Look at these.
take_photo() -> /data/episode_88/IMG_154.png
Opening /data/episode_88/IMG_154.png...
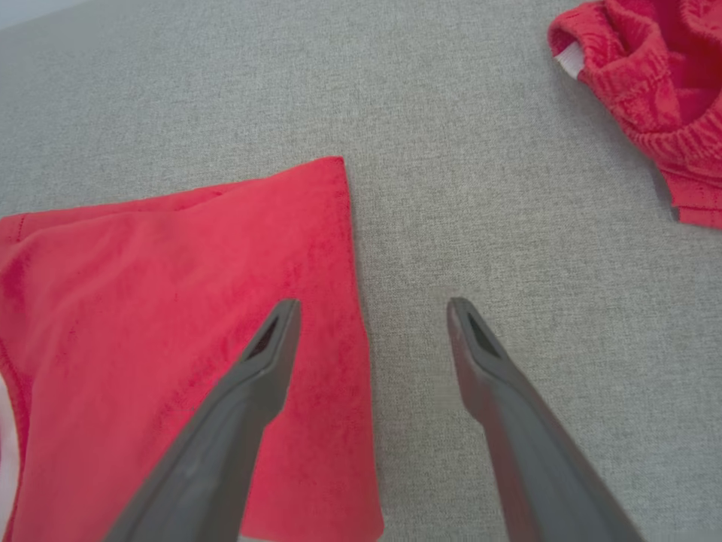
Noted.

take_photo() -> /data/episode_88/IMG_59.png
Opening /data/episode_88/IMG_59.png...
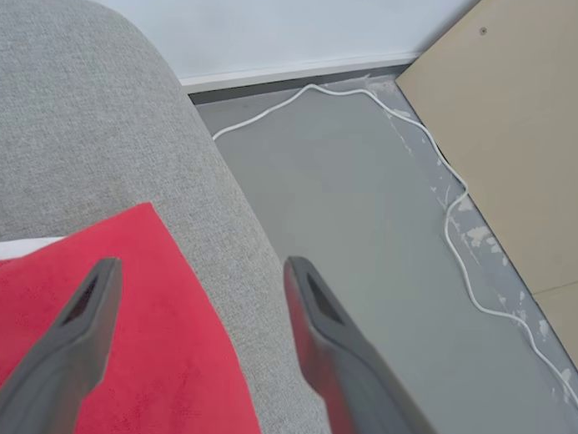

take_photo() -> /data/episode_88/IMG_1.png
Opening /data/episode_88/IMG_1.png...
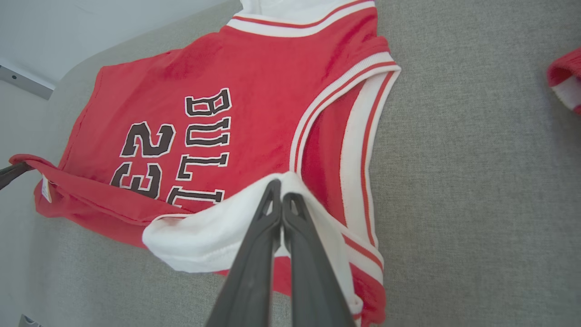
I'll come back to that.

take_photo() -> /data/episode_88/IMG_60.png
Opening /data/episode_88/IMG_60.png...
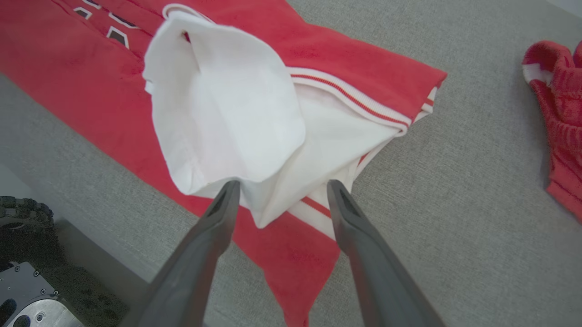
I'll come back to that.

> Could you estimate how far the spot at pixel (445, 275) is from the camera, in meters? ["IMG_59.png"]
0.829 m.
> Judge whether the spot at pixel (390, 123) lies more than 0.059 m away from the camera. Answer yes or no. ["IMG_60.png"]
Yes.
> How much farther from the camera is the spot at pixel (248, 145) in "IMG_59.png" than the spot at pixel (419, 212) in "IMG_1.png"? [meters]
0.604 m.
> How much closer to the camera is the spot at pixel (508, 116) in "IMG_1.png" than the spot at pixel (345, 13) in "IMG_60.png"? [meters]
0.046 m.
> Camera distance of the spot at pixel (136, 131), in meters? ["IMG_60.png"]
0.145 m.
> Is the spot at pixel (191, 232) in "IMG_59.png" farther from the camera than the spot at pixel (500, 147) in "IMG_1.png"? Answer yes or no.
Yes.
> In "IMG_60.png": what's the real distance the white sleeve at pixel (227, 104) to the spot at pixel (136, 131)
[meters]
0.073 m.
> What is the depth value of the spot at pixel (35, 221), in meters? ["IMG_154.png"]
0.235 m.
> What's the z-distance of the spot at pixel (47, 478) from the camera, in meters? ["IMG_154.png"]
0.194 m.
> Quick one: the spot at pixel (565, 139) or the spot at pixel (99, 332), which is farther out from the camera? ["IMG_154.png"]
The spot at pixel (99, 332).
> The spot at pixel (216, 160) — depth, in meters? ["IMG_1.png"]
0.198 m.
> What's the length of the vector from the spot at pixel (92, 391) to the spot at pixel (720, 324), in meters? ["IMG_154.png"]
0.308 m.
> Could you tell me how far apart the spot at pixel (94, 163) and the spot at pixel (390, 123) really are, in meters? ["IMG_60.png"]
0.195 m.
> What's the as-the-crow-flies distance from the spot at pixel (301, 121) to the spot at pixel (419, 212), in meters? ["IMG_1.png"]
0.104 m.
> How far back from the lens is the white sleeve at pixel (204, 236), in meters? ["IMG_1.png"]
0.137 m.
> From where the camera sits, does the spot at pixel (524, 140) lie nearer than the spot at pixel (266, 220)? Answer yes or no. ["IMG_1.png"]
No.
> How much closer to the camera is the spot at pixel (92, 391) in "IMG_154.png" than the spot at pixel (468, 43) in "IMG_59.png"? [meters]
0.673 m.
